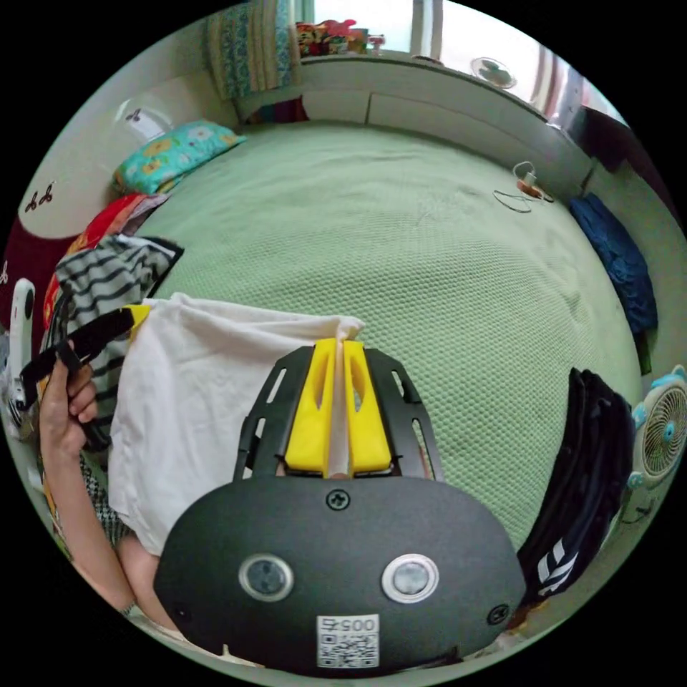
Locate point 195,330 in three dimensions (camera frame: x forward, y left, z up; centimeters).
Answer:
(17.8, 16.0, 1.9)

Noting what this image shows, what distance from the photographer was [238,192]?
311mm

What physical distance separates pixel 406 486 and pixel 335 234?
278 millimetres

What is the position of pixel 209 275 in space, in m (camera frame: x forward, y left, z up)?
(0.221, 0.182, 0.097)

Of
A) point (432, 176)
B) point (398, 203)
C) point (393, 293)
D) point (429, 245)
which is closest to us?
point (393, 293)

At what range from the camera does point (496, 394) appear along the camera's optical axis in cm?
16.8

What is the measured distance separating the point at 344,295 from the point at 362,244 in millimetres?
88

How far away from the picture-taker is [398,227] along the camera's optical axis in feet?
0.835

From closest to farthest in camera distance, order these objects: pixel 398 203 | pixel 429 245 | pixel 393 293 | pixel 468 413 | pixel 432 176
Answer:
pixel 468 413
pixel 393 293
pixel 429 245
pixel 398 203
pixel 432 176

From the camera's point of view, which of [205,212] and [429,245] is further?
[205,212]

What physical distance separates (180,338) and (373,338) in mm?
210

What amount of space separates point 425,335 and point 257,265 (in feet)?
0.707

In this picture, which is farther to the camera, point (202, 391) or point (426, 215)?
point (426, 215)

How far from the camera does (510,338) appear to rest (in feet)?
0.628

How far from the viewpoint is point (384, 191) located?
0.304 meters

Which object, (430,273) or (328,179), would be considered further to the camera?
(328,179)

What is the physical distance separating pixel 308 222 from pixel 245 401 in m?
0.251

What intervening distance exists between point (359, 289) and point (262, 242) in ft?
0.519

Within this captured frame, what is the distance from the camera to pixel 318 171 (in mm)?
337

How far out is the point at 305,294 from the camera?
20.7cm

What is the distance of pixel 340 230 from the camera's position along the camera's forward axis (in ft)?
0.818

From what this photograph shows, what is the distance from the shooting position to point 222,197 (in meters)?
0.311

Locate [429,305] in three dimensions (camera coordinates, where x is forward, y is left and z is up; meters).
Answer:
(0.205, -0.093, 0.047)
